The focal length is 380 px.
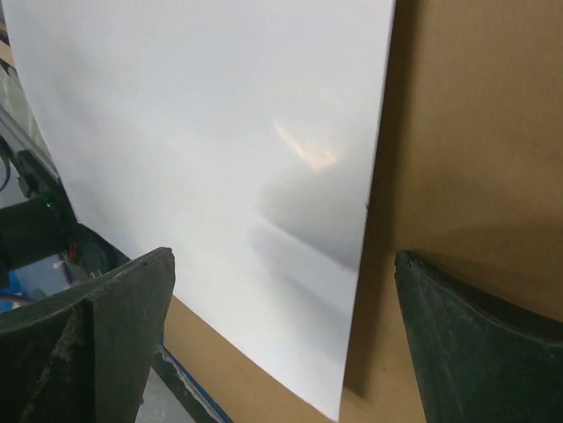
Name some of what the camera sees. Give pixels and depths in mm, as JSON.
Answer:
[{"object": "board", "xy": [534, 132], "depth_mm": 106}]

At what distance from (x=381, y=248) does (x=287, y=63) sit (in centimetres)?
8.2

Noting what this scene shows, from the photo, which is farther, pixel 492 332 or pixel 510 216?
pixel 510 216

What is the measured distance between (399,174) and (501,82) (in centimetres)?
4.5

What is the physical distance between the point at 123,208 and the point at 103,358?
21.3 cm

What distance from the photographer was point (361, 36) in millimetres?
124

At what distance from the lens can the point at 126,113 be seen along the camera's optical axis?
0.230 metres

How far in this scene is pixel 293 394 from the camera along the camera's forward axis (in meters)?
0.237

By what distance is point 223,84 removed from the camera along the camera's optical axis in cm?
16.7

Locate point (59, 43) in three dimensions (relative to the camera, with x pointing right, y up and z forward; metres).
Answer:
(-0.143, 0.108, 0.249)

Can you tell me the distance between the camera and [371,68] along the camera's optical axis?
0.411 ft

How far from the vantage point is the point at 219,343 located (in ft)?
0.916

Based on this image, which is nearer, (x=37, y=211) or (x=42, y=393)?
(x=42, y=393)

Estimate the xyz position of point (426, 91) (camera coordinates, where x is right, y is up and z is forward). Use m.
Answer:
(0.048, 0.039, 0.123)

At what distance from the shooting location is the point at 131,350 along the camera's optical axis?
0.370 ft

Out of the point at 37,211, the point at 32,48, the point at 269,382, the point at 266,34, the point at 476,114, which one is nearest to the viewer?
the point at 476,114

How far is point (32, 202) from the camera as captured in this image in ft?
1.292
